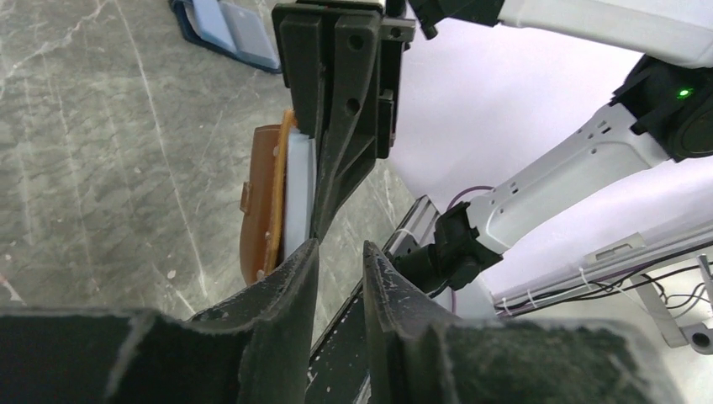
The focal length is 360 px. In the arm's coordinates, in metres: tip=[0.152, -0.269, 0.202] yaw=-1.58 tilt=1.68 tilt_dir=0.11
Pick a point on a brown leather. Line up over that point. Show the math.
Brown leather: pixel (263, 188)
Where the gripper would land: (136, 375)
Offset right in the picture ≈ -0.016 m, after correcting for the viewing angle (in raw pixels, the point is right of the landing spot)
Offset up in the picture ≈ 0.067 m
Picture right, in the arm's axes = (cos(yaw), sin(yaw)) = (cos(-1.58), sin(-1.58)) = (-0.009, -1.000)
Picture up, in the arm's axes = (-sin(yaw), cos(yaw)) = (1.000, -0.009)
Move = offset right · picture right + offset up · picture up = -0.016 · (-0.009, -1.000) + 0.067 · (1.000, -0.009) = (0.067, 0.015) m
Target = tip + move = (0.152, -0.269) + (0.067, 0.015) = (0.219, -0.254) m
Length of the move = √(0.067² + 0.015²) = 0.069 m
Already lined up (within 0.02 m)? 0.069 ≥ 0.02, so no
